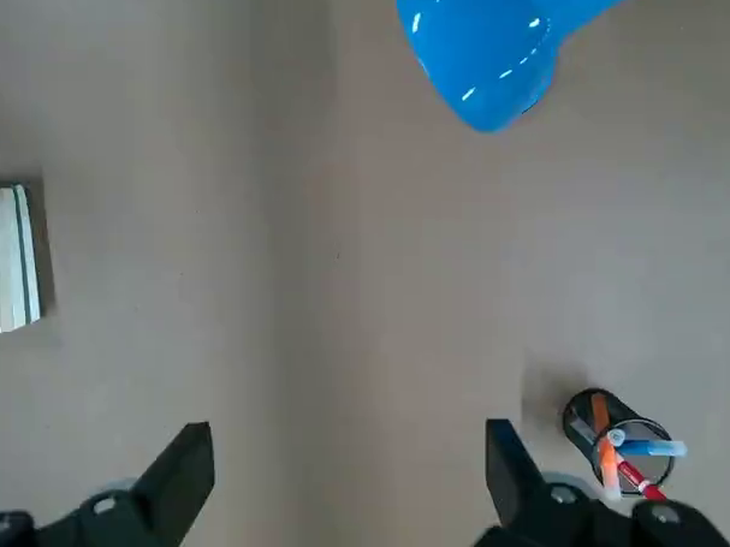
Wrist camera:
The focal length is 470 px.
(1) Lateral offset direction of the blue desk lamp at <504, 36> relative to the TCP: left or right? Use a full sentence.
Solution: Compared with the jaws, the blue desk lamp at <504, 36> is off to the right.
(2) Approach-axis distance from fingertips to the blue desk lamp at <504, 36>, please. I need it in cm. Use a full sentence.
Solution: Counting only the direction the gripper points, the blue desk lamp at <504, 36> is ahead of the jaw tips by 11.6 cm.
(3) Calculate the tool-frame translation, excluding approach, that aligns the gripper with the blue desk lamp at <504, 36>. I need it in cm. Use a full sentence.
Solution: To line the gripper up with the blue desk lamp at <504, 36> in its own frame, it should move 7.6 cm right and 16.4 cm up.
